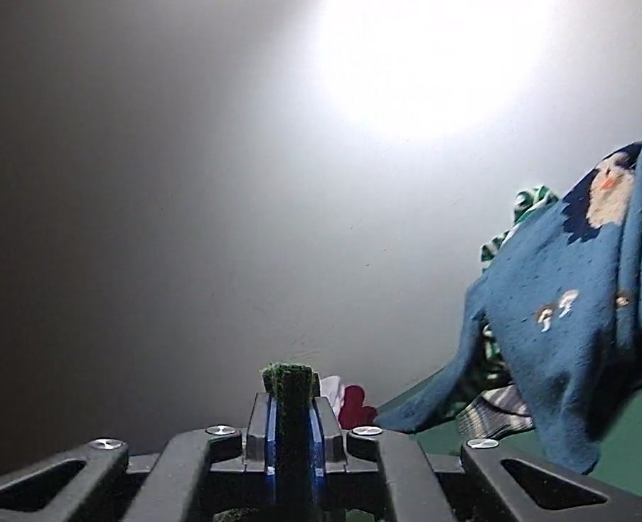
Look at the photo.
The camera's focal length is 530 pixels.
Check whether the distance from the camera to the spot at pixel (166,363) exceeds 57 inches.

No.

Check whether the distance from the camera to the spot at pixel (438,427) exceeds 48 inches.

No.

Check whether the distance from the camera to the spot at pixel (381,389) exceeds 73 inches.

No.

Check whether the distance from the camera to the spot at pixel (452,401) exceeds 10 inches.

Yes.

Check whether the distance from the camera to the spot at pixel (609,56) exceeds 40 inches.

No.

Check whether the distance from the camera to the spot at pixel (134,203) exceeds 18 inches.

Yes.

